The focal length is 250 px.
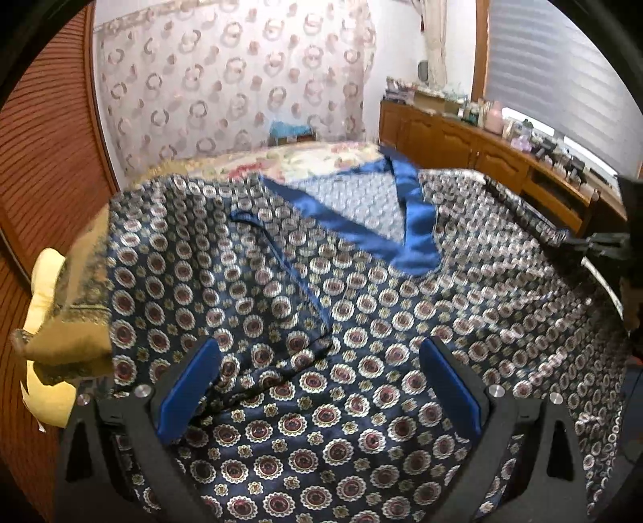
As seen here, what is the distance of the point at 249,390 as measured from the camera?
12.4 cm

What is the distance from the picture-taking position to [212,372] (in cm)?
9.3

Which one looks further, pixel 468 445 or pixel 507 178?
pixel 507 178

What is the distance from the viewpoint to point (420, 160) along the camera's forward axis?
1664 millimetres

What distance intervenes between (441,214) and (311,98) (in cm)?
191.6

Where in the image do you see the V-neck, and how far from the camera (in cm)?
[413,225], 24.2 cm

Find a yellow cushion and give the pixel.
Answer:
[44,314]

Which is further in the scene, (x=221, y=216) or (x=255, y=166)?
(x=255, y=166)

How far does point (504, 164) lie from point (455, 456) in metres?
1.469

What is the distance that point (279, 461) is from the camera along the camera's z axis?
98mm

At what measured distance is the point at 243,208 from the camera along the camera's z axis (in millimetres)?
250

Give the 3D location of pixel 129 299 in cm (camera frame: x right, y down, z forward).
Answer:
(-11.3, 1.9, 11.5)

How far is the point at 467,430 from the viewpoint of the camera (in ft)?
0.181

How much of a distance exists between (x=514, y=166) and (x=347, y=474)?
1.489 metres

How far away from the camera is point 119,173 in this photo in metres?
1.424

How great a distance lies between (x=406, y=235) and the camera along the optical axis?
234 mm

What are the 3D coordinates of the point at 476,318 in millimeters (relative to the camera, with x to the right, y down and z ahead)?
(123, 40, 164)

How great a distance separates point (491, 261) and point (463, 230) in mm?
52

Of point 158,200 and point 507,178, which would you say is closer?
point 158,200
